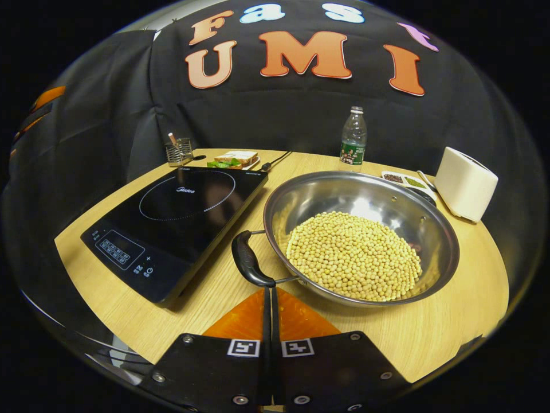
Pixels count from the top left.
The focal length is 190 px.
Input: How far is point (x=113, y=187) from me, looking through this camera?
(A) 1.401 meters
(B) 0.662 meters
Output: (B)
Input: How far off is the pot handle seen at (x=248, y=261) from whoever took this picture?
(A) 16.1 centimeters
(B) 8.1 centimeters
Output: (A)
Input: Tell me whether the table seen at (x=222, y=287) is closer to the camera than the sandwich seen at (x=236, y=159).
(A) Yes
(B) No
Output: (A)
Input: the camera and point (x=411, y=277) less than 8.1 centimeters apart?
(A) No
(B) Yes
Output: (A)
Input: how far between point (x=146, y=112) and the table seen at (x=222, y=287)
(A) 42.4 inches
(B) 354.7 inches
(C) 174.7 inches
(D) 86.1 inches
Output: (A)
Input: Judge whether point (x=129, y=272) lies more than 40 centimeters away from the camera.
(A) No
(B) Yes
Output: (A)
